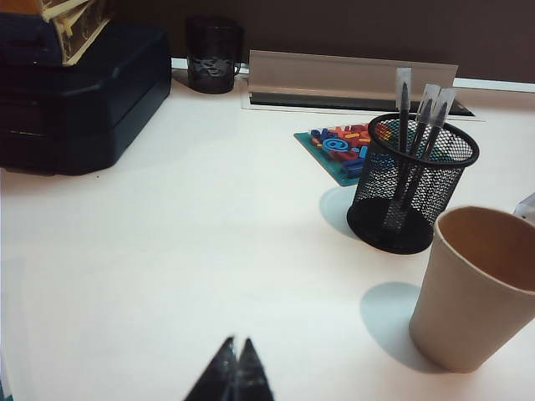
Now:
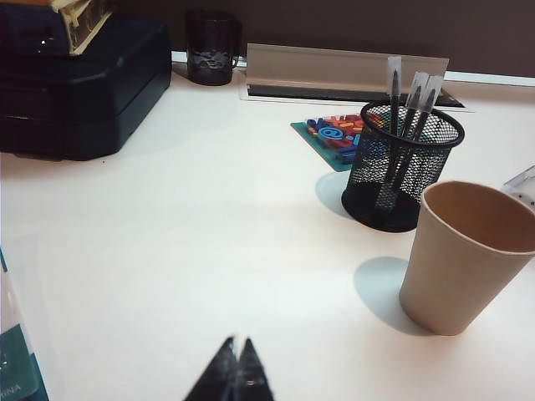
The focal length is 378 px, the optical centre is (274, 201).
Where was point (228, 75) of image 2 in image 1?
[230, 83]
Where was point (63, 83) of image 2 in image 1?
[55, 96]
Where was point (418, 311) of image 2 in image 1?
[430, 346]
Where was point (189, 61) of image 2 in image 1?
[189, 68]
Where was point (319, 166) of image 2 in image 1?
[323, 180]
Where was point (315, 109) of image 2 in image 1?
[319, 119]
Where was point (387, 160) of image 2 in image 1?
[395, 176]
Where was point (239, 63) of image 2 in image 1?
[241, 70]
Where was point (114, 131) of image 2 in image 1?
[108, 144]
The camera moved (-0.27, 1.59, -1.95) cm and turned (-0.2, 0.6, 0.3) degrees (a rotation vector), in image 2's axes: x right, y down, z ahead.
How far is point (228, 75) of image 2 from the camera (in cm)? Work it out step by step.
In image 1: (230, 83)
Lens distortion: small
Corrected for the turn = (230, 83) rotated by (0.2, -0.6, -0.3) degrees = (225, 82)
Shift in y = 82 − 75 = 7 px, too small to triangulate
Estimated depth ≈ 63.6 cm
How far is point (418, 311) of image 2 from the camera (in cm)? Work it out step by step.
In image 1: (430, 346)
Lens distortion: small
Corrected for the turn = (430, 346) rotated by (0.2, -0.6, -0.3) degrees = (426, 343)
Shift in y = 343 − 311 = 32 px
Pixels from centre = 343 − 201 = 142 px
Depth = (focal length × move down − pixels from centre × move ahead) ÷ shift = (378 × 1.59 − 142 × (-1.95)) ÷ 32 = (601.02 − (-276.9)) ÷ 32 = 877.92 ÷ 32 = 27.4 cm
